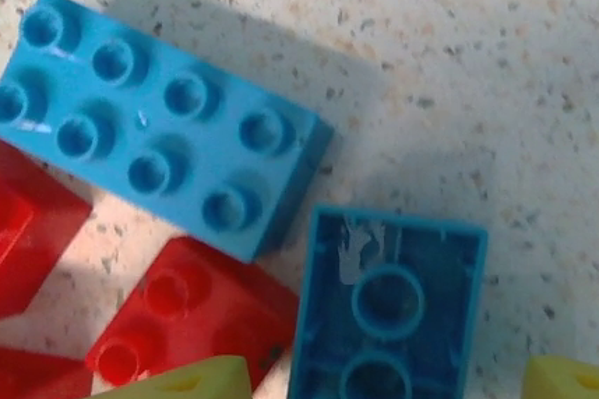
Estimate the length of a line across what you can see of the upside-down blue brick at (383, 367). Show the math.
Actual size ≈ 3.0 cm
Opposite edges: (293, 355), (465, 379)
Apparent size = sqrt((465 - 293)^2 + (379 - 355)^2) = 174 px
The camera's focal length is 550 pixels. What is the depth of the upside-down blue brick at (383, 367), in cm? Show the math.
Distance = focal length * actual size / apparent size = 550 * 3.0 / 174 = 9.5 cm
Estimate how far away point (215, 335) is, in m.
0.10
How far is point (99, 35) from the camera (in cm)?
10.8
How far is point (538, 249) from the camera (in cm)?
11.8
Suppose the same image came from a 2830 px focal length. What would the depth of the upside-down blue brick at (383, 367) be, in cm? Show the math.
Distance = focal length * actual size / apparent size = 2830 * 3.0 / 174 = 48.8 cm
